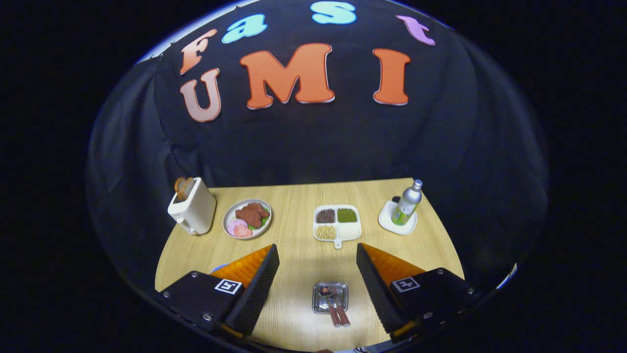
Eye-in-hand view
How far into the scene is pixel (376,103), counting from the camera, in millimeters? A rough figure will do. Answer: 500
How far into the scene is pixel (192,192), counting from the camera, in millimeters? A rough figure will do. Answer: 461
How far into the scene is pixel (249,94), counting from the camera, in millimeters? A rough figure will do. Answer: 502
